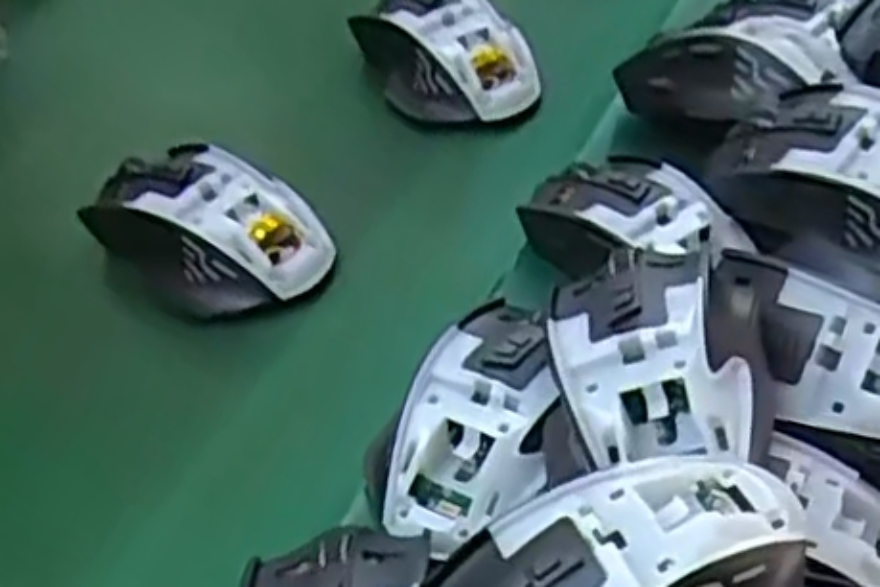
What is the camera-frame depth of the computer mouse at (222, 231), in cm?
51.6
